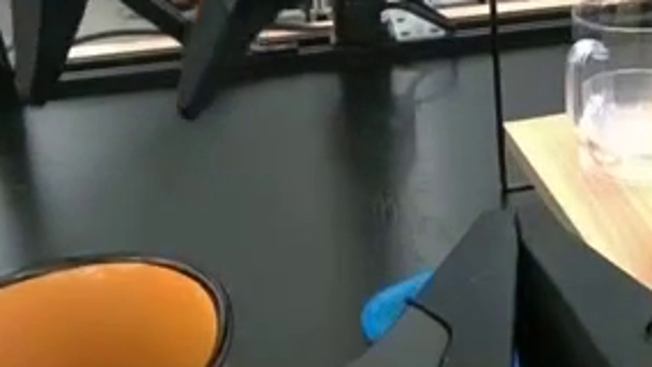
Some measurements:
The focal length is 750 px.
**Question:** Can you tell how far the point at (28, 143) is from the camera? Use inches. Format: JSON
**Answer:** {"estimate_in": 26.2}

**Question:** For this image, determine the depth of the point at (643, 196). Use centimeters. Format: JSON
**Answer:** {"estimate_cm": 35.6}

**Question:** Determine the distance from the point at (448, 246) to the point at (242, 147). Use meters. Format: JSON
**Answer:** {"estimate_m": 0.223}

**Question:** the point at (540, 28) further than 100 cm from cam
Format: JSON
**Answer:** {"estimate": false}

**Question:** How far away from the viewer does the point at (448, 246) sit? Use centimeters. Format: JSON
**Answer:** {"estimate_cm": 43.3}

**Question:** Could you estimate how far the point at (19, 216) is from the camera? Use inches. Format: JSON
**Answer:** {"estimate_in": 21.4}

